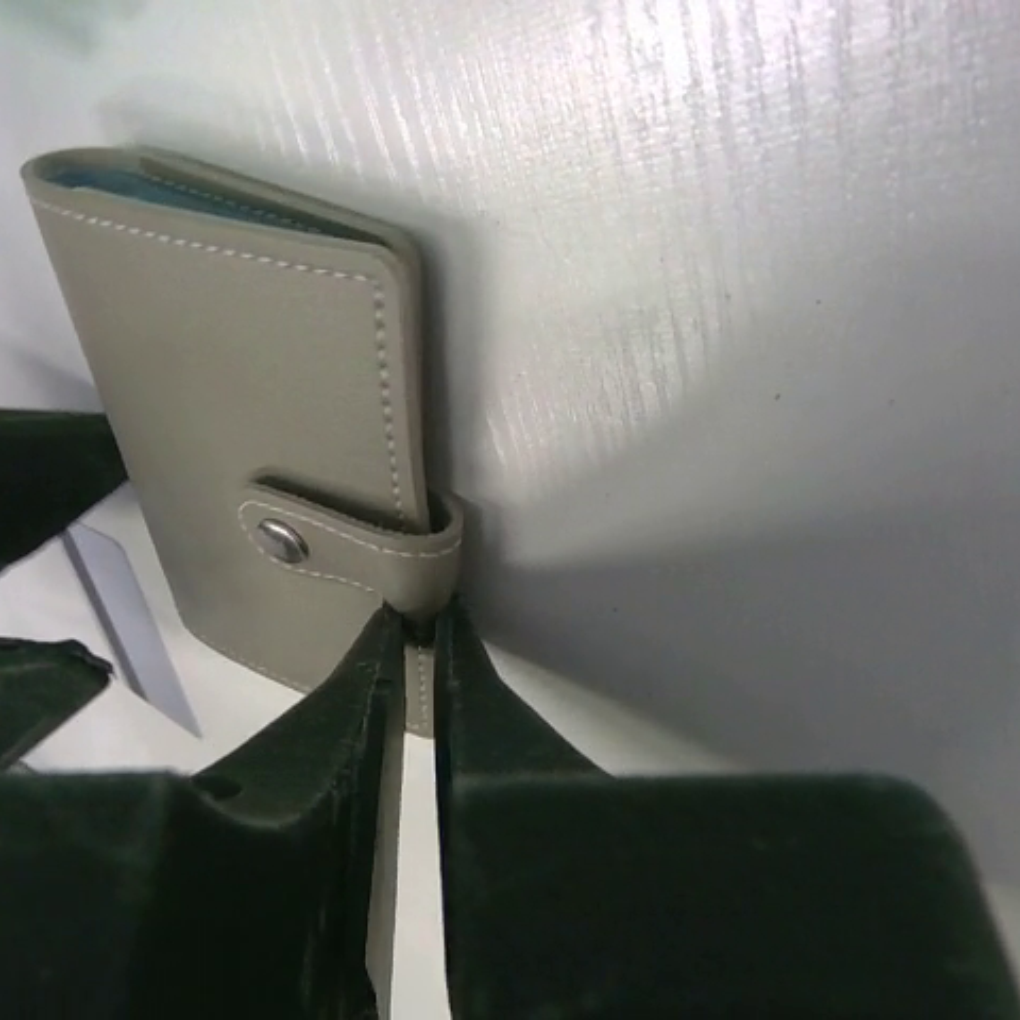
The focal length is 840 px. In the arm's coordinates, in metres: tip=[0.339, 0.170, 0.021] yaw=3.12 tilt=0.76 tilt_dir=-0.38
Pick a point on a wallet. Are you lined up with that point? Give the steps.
Wallet: at (247, 309)
Going straight down, the gripper lands at: (448, 606)
Gap right in the picture ≈ -0.021 m
Gap up in the picture ≈ 0.058 m
Picture right, in the arm's axes = (cos(yaw), sin(yaw)) = (cos(3.12), sin(3.12)) = (-1.000, 0.022)
Picture up, in the arm's axes = (-sin(yaw), cos(yaw)) = (-0.022, -1.000)
Move = gap right × picture right + gap up × picture up = -0.021 × (-1.000, 0.022) + 0.058 × (-0.022, -1.000) = (0.020, -0.058) m
New position = tip + move = (0.339, 0.170) + (0.020, -0.058) = (0.359, 0.112) m
Distance to move = √(0.020² + (-0.058)²) = 0.061 m
Lined up (within 0.02 m)? 0.061 ≥ 0.02, so no
